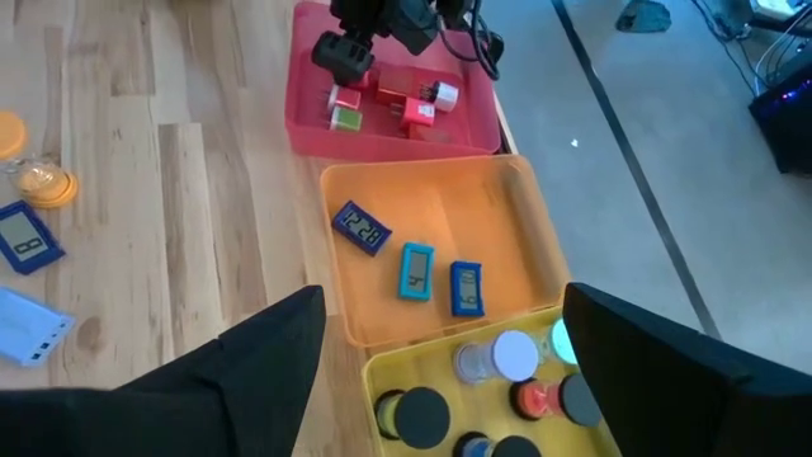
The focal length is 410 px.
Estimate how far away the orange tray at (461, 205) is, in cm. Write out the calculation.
True size ≈ 26.0 cm
Edges: (334, 258), (551, 226)
Size in the image = √((551 - 334)² + (258 - 226)²) = 219 px
Distance = focal length × true size / size in the image = 410 × 26.0 / 219 = 48.7 cm
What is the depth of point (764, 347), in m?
1.712
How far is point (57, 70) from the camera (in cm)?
44.5
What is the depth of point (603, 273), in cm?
162.0
